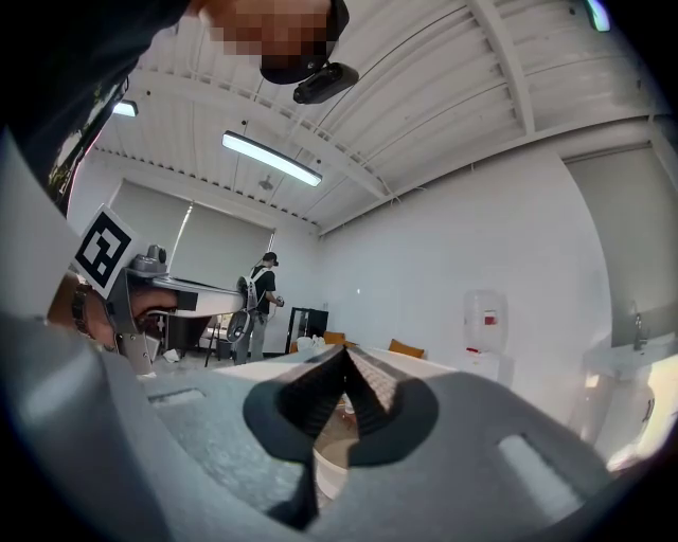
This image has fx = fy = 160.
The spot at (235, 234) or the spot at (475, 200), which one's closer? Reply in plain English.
The spot at (475, 200) is nearer the lens.
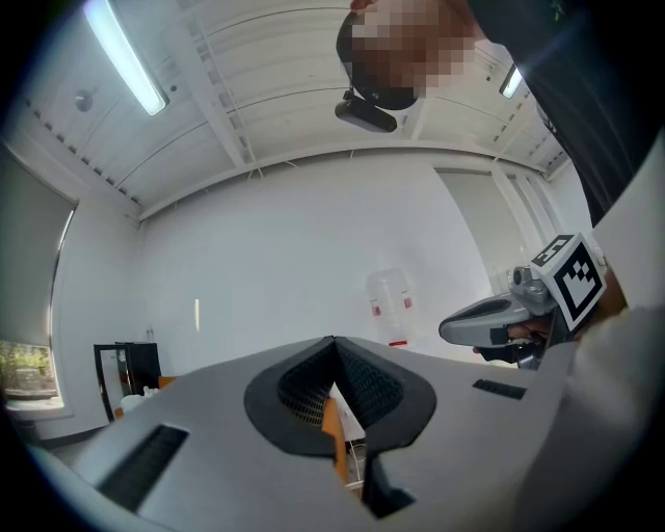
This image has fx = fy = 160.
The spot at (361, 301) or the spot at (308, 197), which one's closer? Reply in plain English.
The spot at (361, 301) is nearer the lens.
